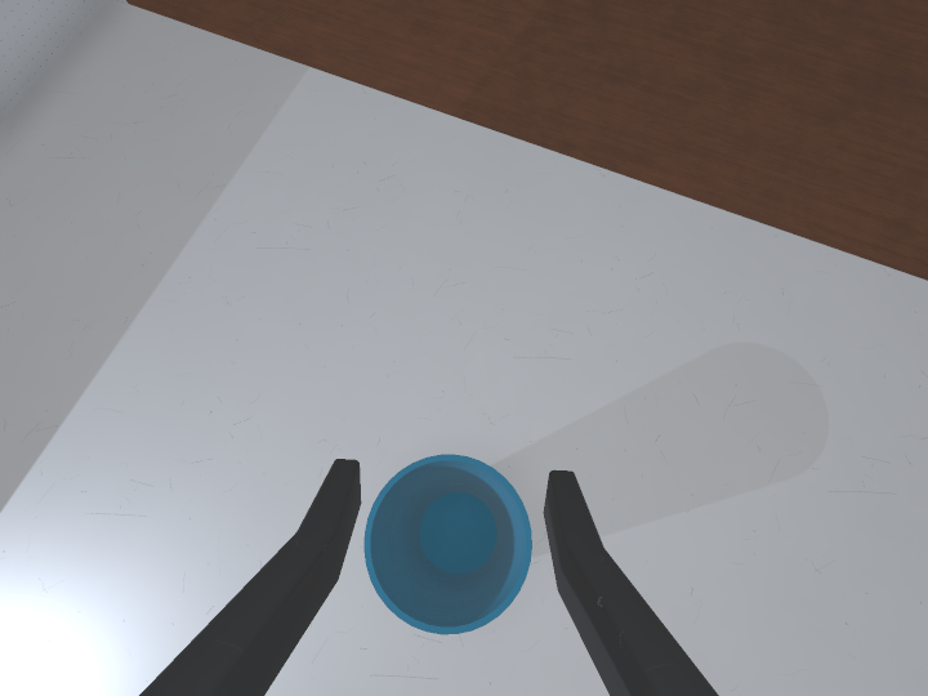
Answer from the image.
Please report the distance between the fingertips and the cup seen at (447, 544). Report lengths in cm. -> roughly 19.4 cm
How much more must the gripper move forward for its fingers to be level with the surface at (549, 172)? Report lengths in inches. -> roughly 12.3 in
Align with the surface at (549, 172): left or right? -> right
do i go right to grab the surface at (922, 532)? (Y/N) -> Y
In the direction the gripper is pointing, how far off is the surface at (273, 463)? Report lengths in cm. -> roughly 16.4 cm
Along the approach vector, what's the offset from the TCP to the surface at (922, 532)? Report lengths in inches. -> roughly 5.1 in
